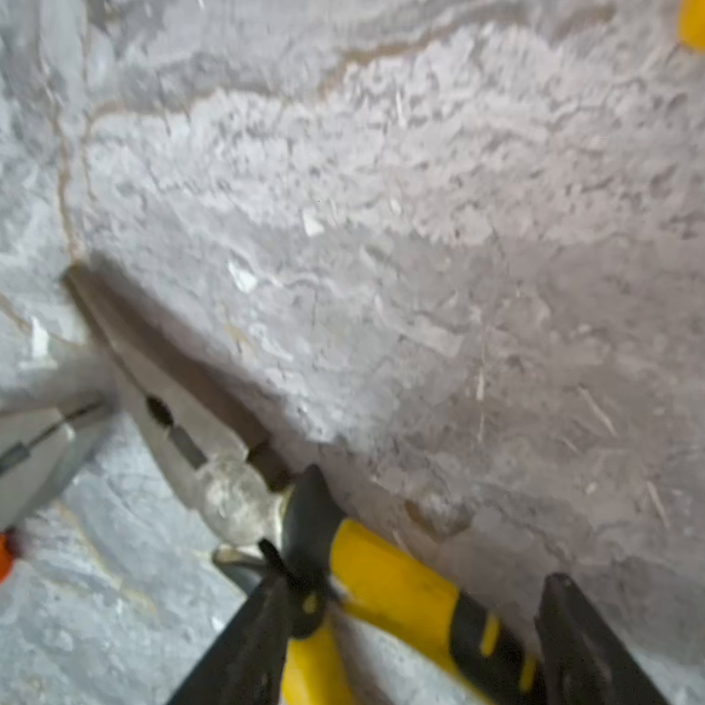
If the gripper were to line up with the long-nosed yellow-handled pliers at <206, 428>, would it shift left or right?
Answer: Left
Moving forward 0.8 centimeters along where it's aimed, does the hand stay short of the long-nosed yellow-handled pliers at <206, 428>? Answer yes or no.
Answer: Yes
